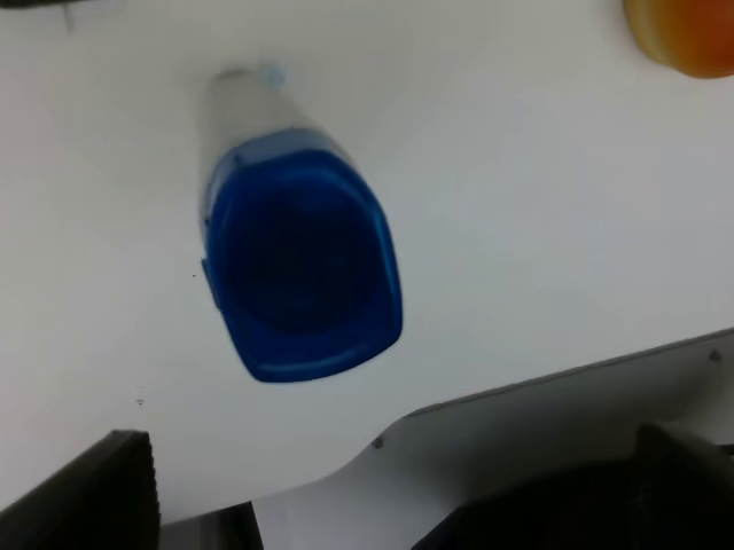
[request] So how far away from us is point (78, 384) in this picture? Measure in cm. Tell me briefly.
[reply] Point (78, 384) sits 29.6 cm from the camera.
[request] is point (109, 155) further away than 13 cm from cam
True or false?
[reply] True
[request] Camera-to-point (715, 313) range? Measure in cm. Tell me briefly.
[reply] Point (715, 313) has a depth from the camera of 36.0 cm.
[request] At what distance from the camera does point (296, 107) appear? Measure in cm. Tell me briefly.
[reply] Point (296, 107) sits 27.4 cm from the camera.
[request] Depth comparison between point (212, 503) and point (428, 78): which is farther? Tell me briefly.
[reply] Of the pair point (212, 503) and point (428, 78), the one farther out is point (212, 503).
[request] What depth would a depth sensor at the camera report for point (147, 242)? Measure in cm. Tell me briefly.
[reply] Point (147, 242) lies at roughly 28.0 cm from the camera.
